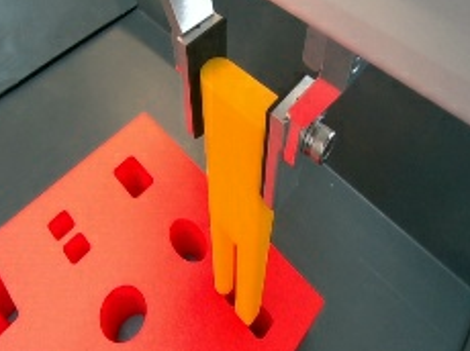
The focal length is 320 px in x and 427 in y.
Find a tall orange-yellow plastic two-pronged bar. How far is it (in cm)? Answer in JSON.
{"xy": [238, 105], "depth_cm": 12.6}
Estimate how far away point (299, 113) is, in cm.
10.7
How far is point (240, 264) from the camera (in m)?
0.188
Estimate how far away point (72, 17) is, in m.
0.443
